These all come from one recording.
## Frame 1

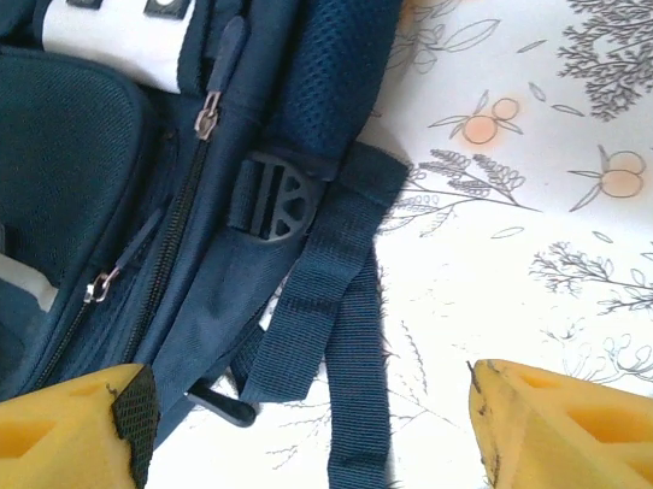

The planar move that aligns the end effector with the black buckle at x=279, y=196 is 1.0 centimeters to the left and 0.7 centimeters up.
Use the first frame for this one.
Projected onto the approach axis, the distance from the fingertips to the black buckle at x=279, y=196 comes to 7.7 centimeters.
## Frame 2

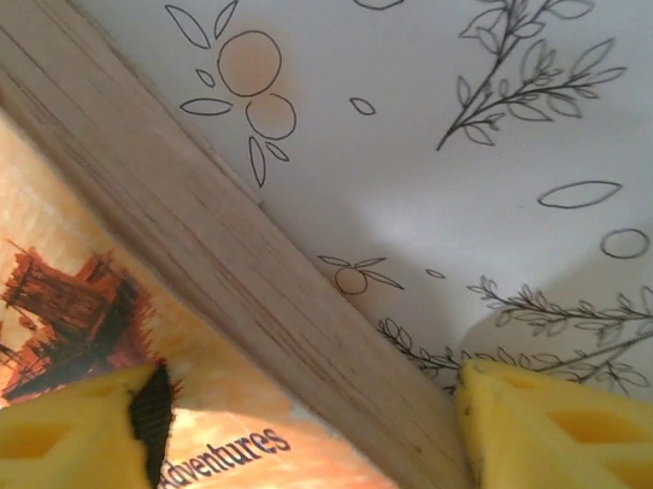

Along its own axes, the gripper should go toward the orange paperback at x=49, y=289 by 5.1 centimeters to the left and 1.8 centimeters up.
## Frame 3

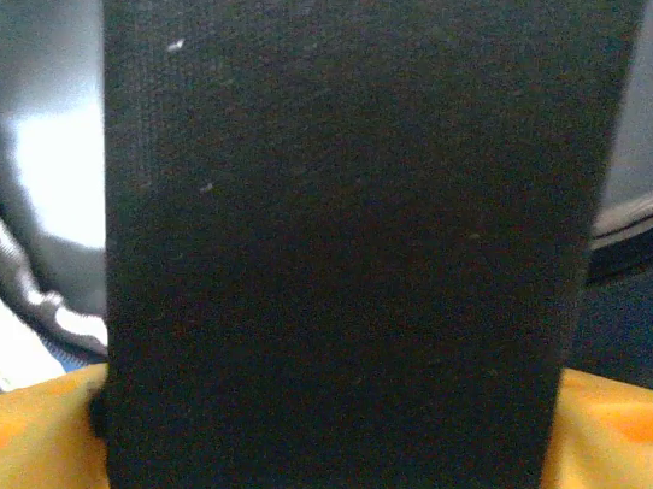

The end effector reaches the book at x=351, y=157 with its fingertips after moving 0.5 centimeters to the right, 5.2 centimeters up and 1.2 centimeters back.
